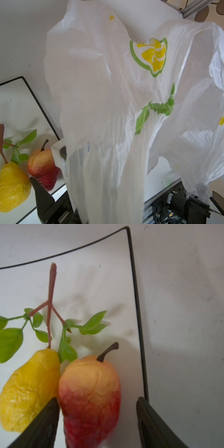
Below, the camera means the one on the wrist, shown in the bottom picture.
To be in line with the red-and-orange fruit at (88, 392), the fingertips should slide 0.4 cm left.
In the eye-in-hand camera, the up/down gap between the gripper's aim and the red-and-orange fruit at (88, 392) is 1.9 cm up.
